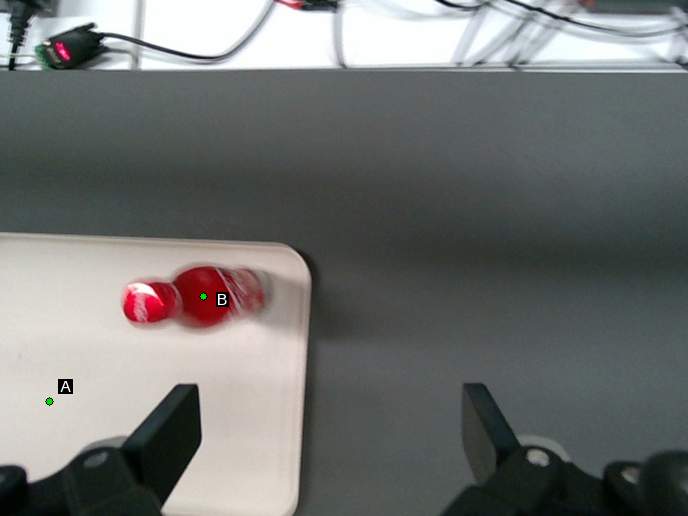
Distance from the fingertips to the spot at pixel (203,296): 18.9 cm.
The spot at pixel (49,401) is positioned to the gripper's left.
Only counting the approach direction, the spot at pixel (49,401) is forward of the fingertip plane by 28.2 cm.
